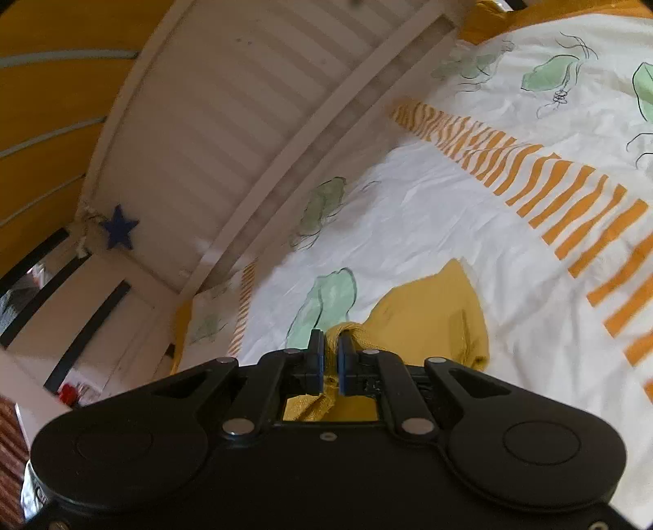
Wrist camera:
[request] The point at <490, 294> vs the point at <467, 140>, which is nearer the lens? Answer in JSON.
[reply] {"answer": "point at <490, 294>"}
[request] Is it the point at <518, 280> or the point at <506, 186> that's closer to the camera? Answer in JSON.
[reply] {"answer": "point at <518, 280>"}
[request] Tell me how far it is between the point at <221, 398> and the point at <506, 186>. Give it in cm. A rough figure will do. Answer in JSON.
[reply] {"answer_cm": 36}
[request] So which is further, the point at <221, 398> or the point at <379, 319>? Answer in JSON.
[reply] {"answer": "point at <379, 319>"}
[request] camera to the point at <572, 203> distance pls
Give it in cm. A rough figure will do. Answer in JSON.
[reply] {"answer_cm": 21}
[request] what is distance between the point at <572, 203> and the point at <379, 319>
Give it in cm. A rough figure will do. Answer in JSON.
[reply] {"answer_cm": 26}
